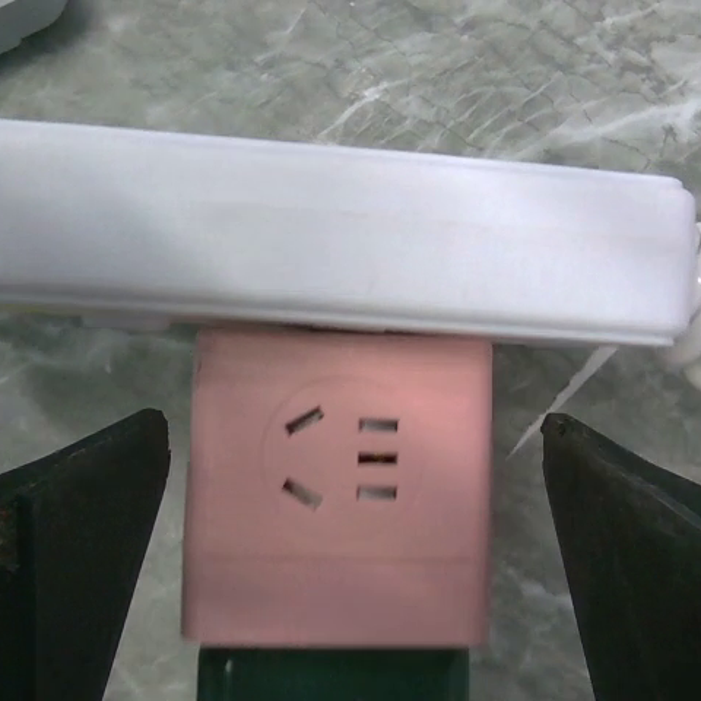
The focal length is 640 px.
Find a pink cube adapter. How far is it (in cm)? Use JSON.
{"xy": [336, 517], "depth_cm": 11.2}
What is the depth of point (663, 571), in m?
0.085
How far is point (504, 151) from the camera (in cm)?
19.5
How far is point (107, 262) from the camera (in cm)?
10.0
